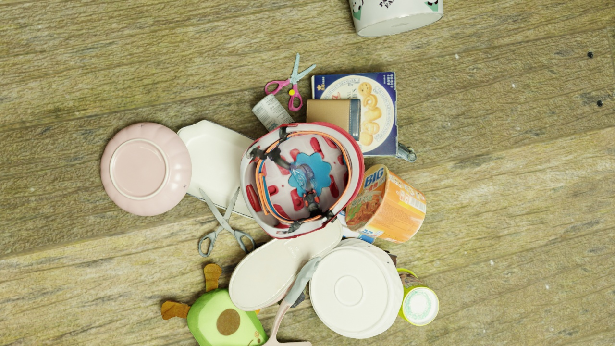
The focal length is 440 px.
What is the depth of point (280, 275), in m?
0.927
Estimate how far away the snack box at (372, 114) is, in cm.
96.1
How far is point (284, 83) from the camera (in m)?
0.968
